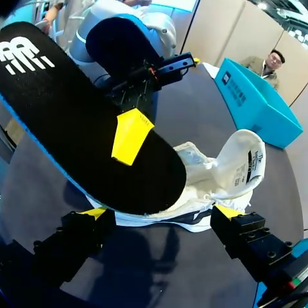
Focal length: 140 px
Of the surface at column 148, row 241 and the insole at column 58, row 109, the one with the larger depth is the surface at column 148, row 241.
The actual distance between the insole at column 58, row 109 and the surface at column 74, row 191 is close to 195 millimeters.
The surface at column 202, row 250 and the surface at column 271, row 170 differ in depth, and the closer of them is the surface at column 202, row 250.
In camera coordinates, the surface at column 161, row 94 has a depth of 390 millimeters.
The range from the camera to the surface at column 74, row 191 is 209 millimeters.
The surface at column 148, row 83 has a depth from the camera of 115 millimeters.
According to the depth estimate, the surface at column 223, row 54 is 1389 millimeters from the camera.
